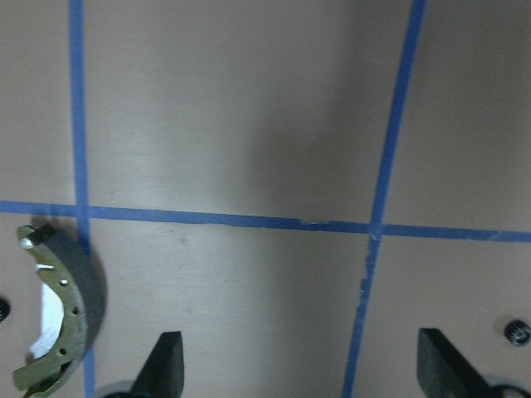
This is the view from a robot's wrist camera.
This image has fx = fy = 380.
**Question:** From the tips of the fingers, how far forward along the approach axis is the small black gear near (517, 332) in cm?
**Answer:** 18.4 centimetres more.

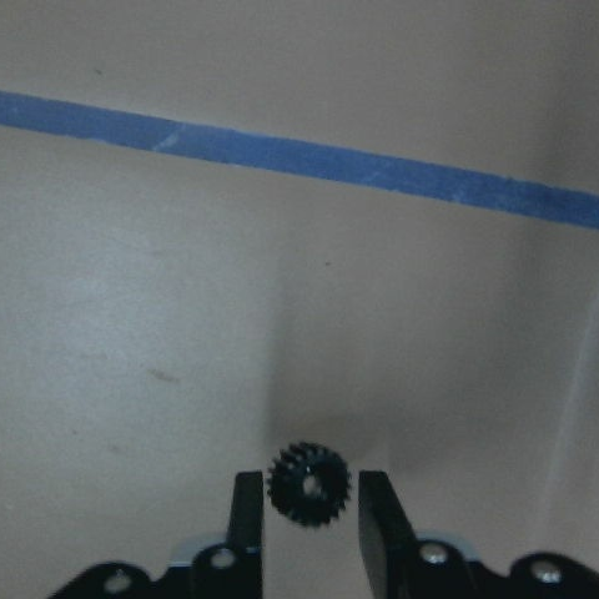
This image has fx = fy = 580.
**Question:** From the tips of the fingers, how far forward along the approach axis is the small black gear in cm?
**Answer:** 1.3 centimetres more.

